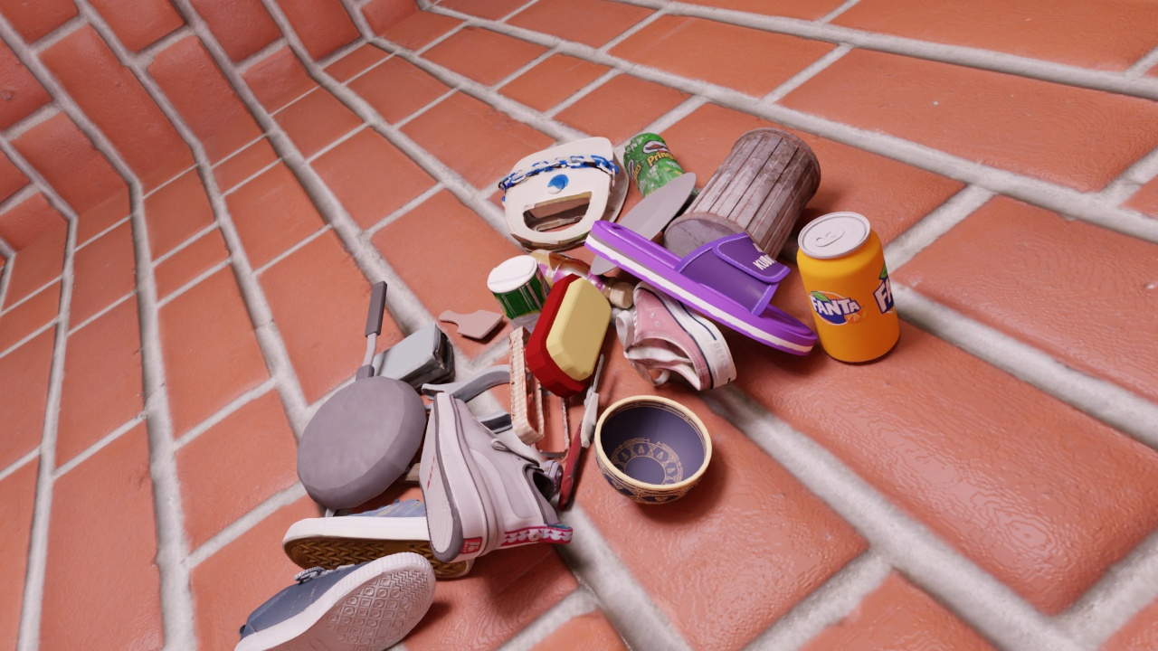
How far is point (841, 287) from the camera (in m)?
0.787
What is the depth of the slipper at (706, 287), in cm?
87.8
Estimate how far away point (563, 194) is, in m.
1.234
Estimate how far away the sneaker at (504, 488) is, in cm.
85.3
